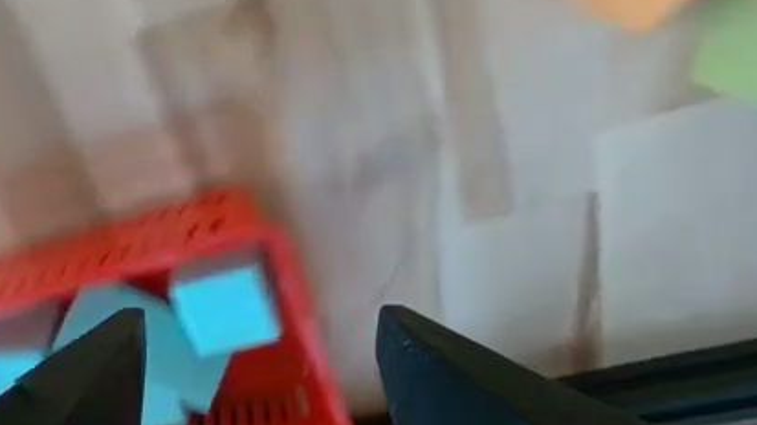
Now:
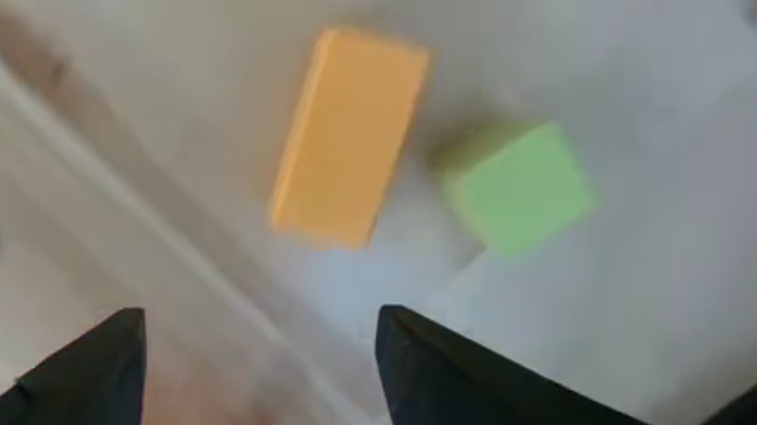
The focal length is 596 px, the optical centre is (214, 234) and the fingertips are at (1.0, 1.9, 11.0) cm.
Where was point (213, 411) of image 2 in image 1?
[324, 144]
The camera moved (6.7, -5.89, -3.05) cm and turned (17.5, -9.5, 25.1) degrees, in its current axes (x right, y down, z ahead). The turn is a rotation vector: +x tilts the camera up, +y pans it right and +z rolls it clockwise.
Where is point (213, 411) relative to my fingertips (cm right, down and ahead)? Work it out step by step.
In image 1: (324, 144)
Lens distortion: small
Corrected for the turn = (324, 144) rotated by (-17.5, 9.5, -25.1) degrees = (415, 260)
Disparity in x = 415 - 213 = 202 px
Pixels from centre = 415 - 214 = 201 px
Depth = (focal length * move right - pixels from centre * move ahead) / disparity = (596 * 6.7 - 201 * (-3.05)) / 202 = (3993.2 - (-613.05)) / 202 = 4606.25 / 202 = 22.8 cm
Right of the camera = (x - centre x) * depth / focal length = (213 - 214) * 22.8 / 596 = 0.0 cm
Down from the camera = (y - centre y) * depth / focal length = (411 - 234) * 22.8 / 596 = 6.8 cm
From the fingertips = (right, down, depth) - fingertips = (0.0, 6.8, 22.8) - (1.0, 1.9, 11.0) = (-1.0, 4.9, 11.8) cm
Between the fingers? no
